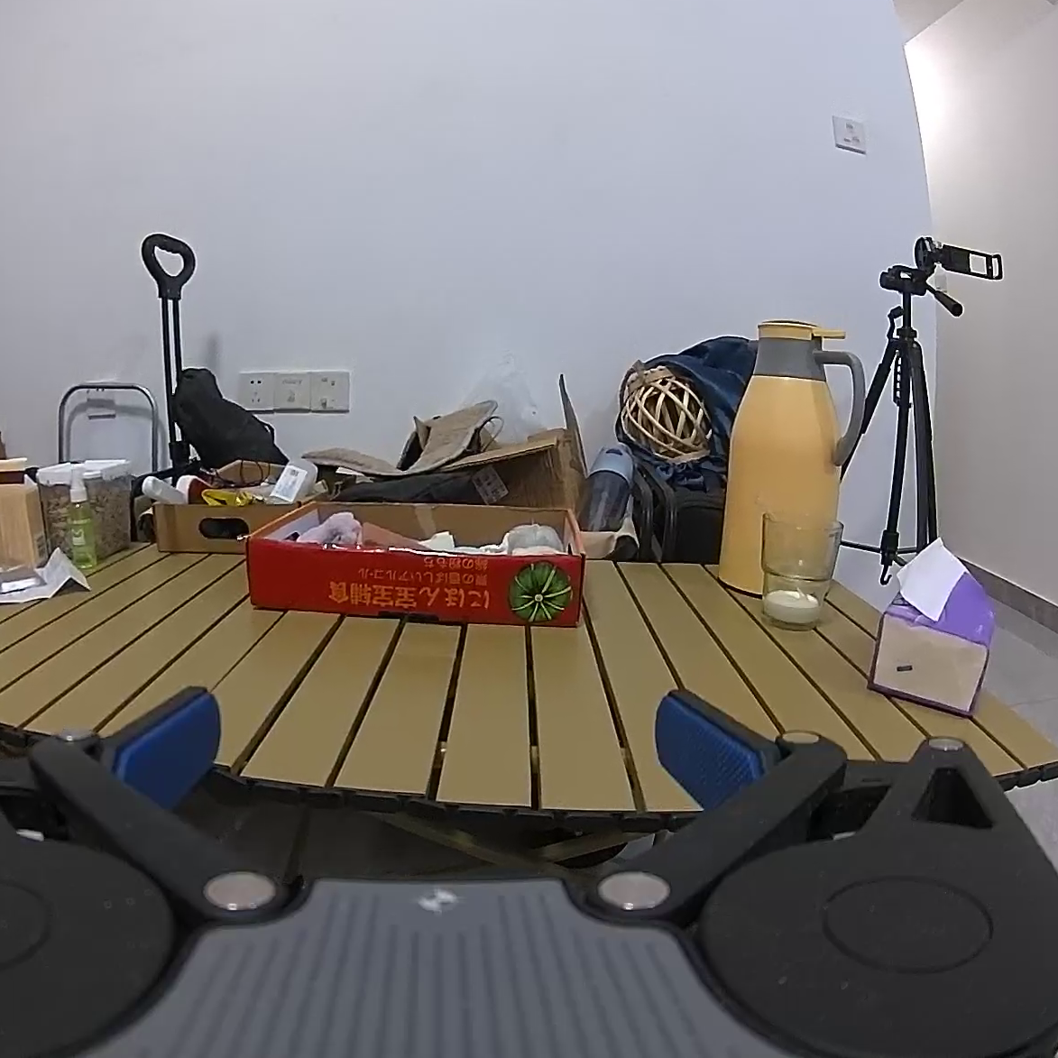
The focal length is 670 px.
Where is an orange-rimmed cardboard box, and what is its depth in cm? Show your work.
Position in the image: (381, 584)
Endpoints: (246, 554), (583, 568)
Size in the image = √((583 − 246)² + (568 − 554)²) = 337 px
Physical size ≈ 32.4 cm
Distance from the camera = focal length × physical size ÷ size in the image = 670 × 32.4 ÷ 337 = 64.4 cm
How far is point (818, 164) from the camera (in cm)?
118.0
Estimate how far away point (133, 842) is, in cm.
6.2
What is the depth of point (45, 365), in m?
1.45
